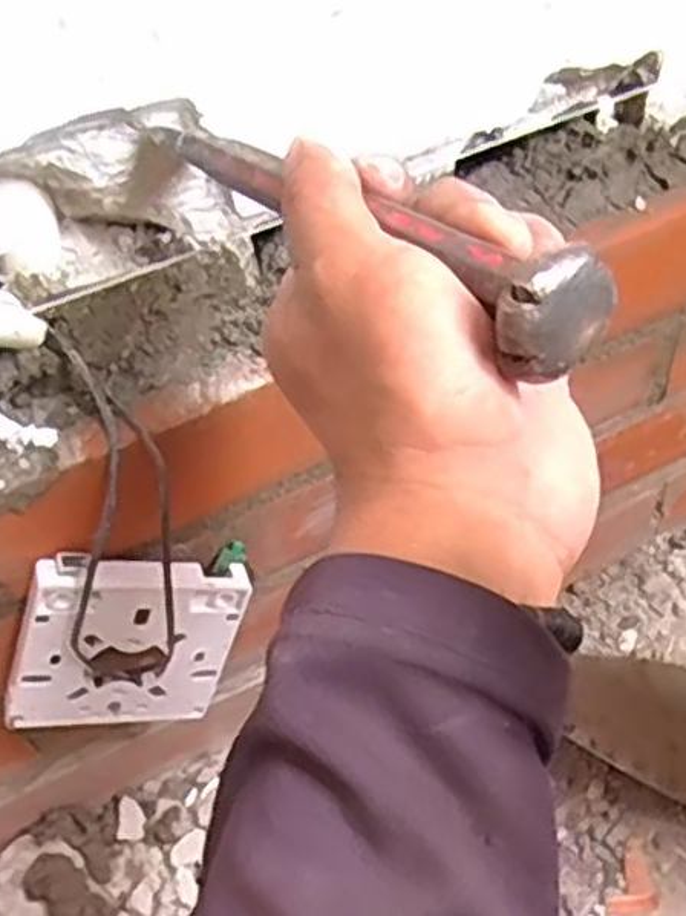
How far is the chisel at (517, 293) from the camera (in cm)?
25.9
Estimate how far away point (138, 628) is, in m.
0.411
